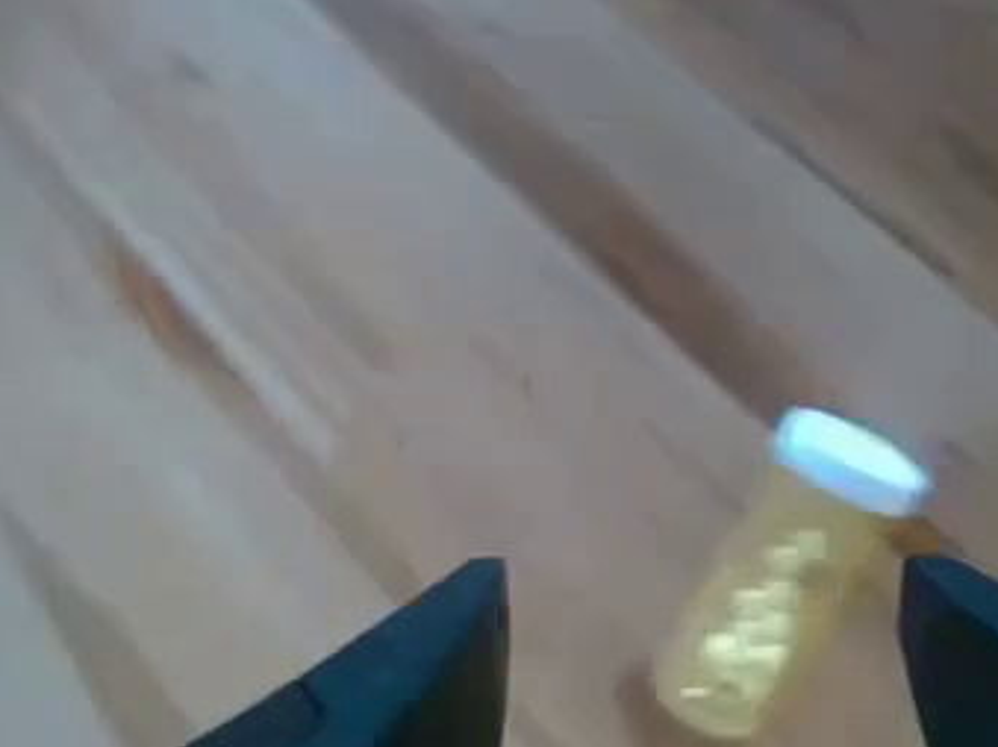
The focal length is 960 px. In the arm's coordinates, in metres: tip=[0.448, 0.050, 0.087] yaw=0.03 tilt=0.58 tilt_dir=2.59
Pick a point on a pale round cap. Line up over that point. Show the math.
Pale round cap: pixel (828, 448)
Going straight down, the gripper lands at: (878, 513)
Gap right in the image ≈ -0.010 m
Gap up in the image ≈ 0.011 m
Image right, in the arm's axes = (cos(yaw), sin(yaw)) = (cos(0.03), sin(0.03)) = (1.000, 0.030)
Image up, in the arm's axes = (-sin(yaw), cos(yaw)) = (-0.030, 1.000)
Move = gap right × image right + gap up × image up = -0.010 × (1.000, 0.030) + 0.011 × (-0.030, 1.000) = (-0.010, 0.011) m
Goal = tip + move = (0.448, 0.050) + (-0.010, 0.011) = (0.438, 0.061) m
Length of the move = √((-0.010)² + 0.011²) = 0.015 m
Lined up already (within 0.02 m)? 0.015 < 0.02, so yes
